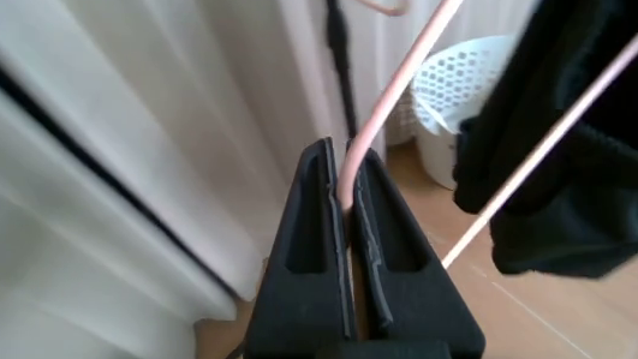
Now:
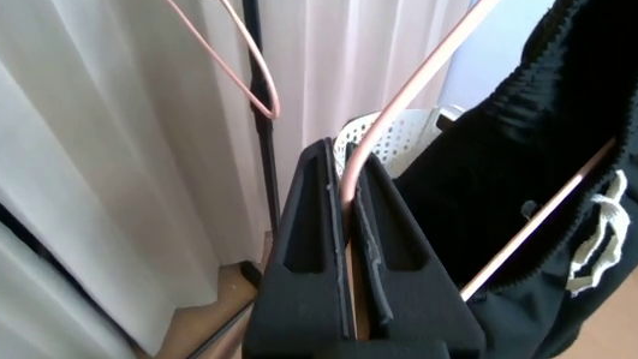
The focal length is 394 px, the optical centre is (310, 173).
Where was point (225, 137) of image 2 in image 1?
[297, 81]
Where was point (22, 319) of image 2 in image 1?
[130, 265]
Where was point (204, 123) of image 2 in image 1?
[276, 67]
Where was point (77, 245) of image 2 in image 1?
[169, 196]
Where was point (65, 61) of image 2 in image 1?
[138, 12]
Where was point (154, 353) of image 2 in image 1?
[249, 298]
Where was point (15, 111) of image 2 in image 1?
[99, 67]
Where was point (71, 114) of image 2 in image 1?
[149, 67]
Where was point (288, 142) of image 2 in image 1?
[362, 82]
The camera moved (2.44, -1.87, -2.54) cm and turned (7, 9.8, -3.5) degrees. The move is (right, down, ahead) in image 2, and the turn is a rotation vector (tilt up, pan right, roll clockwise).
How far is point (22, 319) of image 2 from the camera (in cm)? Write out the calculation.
In image 1: (130, 265)
Lens distortion: small
Corrected for the turn = (130, 265) rotated by (-7, -9.8, 3.5) degrees = (24, 315)
Disparity in y = 315 - 319 = -4 px, too small to triangulate
Depth by eye ≈ 71.6 cm
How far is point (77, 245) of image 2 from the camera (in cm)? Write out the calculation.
In image 1: (169, 196)
Lens distortion: small
Corrected for the turn = (169, 196) rotated by (-7, -9.8, 3.5) degrees = (82, 237)
Disparity in y = 237 - 245 = -8 px, too small to triangulate
Depth by eye ≈ 69.0 cm
